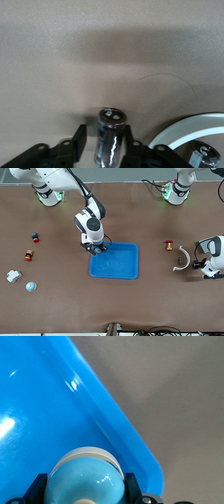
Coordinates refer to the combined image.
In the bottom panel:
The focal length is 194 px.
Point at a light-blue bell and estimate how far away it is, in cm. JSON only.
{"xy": [86, 492], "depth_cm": 11.9}
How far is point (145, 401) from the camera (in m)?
0.194
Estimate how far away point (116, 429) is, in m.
0.162
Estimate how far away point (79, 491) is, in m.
0.120
